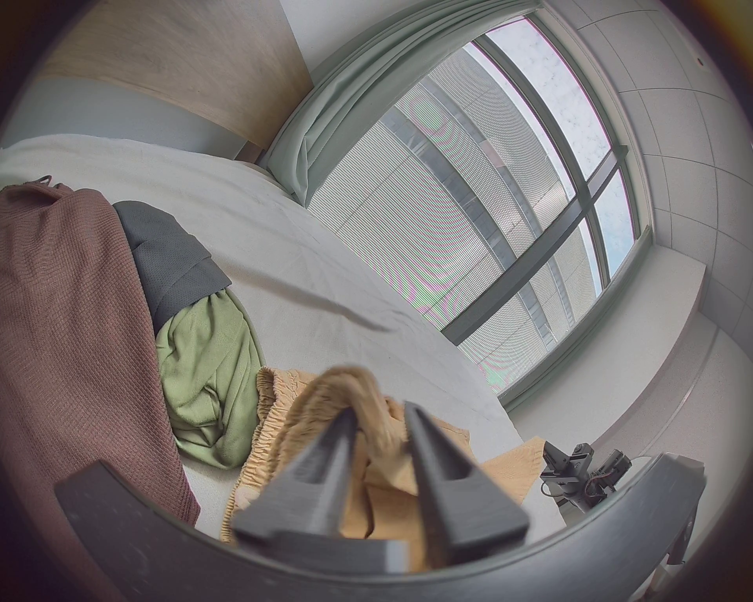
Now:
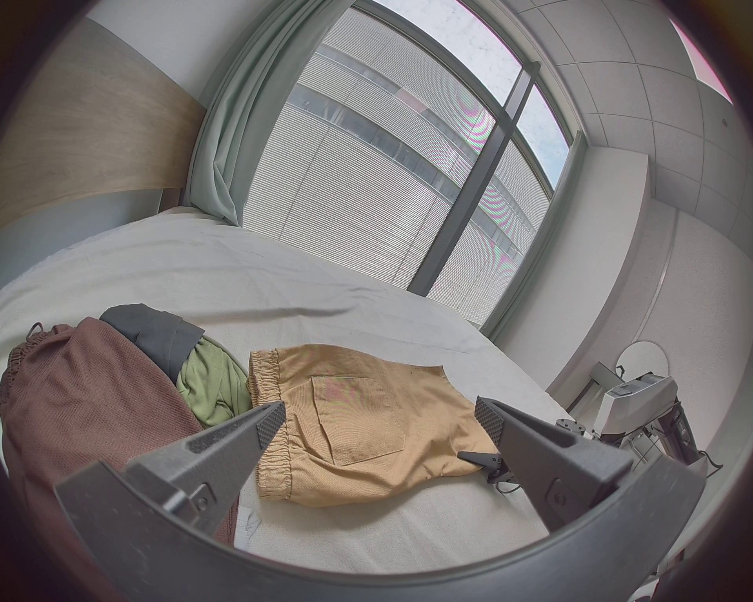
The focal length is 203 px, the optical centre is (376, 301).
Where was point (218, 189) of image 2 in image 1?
[299, 163]
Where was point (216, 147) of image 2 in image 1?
[312, 122]
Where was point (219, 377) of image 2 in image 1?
[223, 352]
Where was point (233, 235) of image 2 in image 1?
[296, 212]
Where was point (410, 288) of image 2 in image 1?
[443, 333]
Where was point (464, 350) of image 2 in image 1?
[486, 416]
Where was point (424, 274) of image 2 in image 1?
[459, 326]
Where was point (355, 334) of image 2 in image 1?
[393, 360]
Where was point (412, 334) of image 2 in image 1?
[444, 381]
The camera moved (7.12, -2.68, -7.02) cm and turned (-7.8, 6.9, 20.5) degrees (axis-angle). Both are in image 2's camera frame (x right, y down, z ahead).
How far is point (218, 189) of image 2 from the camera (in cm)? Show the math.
Match in image 1: (299, 163)
Lens distortion: too large to triangulate
Depth ≈ 68.3 cm
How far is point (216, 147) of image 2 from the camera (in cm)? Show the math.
Match in image 1: (312, 122)
Lens distortion: too large to triangulate
Depth ≈ 58.1 cm
